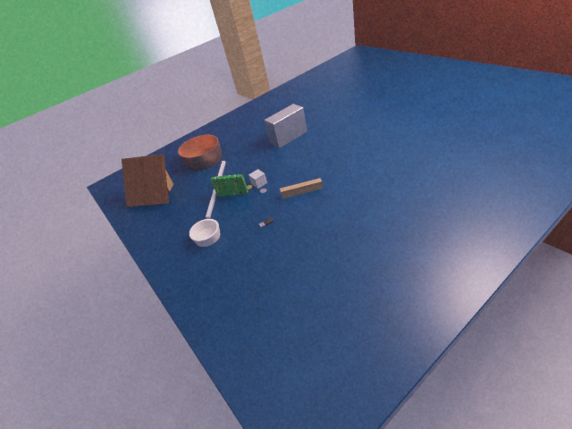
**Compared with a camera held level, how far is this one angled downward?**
42°

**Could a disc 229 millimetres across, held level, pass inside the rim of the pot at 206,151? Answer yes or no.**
no

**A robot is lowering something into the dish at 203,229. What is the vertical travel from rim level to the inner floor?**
23 millimetres

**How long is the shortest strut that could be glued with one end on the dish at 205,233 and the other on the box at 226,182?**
120 millimetres

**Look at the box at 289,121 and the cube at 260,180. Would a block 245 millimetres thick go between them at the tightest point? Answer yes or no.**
no

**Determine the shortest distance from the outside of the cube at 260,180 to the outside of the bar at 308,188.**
78 millimetres

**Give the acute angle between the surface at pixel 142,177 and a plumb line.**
39°

